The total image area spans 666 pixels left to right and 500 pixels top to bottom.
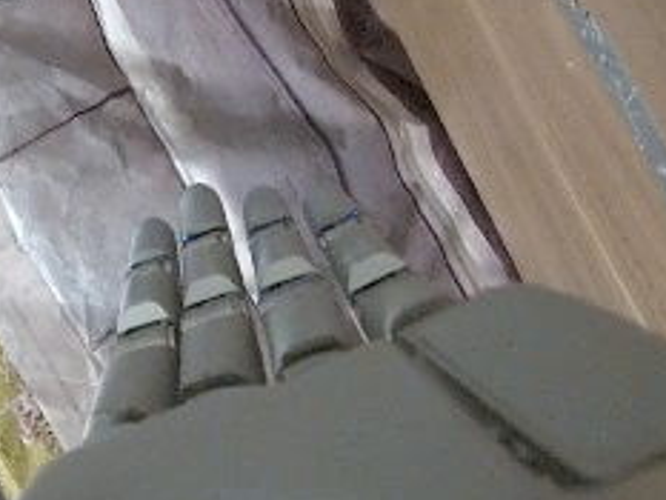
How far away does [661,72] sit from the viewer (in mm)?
272

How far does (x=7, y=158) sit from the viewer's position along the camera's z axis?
0.514 metres

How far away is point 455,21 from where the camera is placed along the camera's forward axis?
43.8 centimetres

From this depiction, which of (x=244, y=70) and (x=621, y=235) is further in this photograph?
(x=244, y=70)

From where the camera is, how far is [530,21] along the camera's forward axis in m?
0.348

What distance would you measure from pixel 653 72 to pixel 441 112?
0.919 ft

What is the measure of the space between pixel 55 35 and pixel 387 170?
0.331 metres

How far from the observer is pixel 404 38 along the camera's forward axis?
1.833ft

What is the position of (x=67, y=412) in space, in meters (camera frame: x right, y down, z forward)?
(-0.230, 0.131, 0.519)

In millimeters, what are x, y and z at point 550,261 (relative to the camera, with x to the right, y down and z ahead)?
(134, 6, 476)

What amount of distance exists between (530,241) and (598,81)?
0.195 m

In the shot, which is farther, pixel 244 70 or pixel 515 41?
pixel 244 70

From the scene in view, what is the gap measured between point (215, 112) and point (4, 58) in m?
0.213

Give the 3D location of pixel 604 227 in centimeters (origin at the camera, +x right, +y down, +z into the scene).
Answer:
(13.0, -1.1, 37.5)

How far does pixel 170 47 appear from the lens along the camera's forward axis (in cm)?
56.7

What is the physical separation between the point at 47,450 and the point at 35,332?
0.093m

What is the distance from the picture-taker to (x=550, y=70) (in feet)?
1.148

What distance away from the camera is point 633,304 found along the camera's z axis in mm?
388

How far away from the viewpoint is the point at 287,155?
0.552 meters
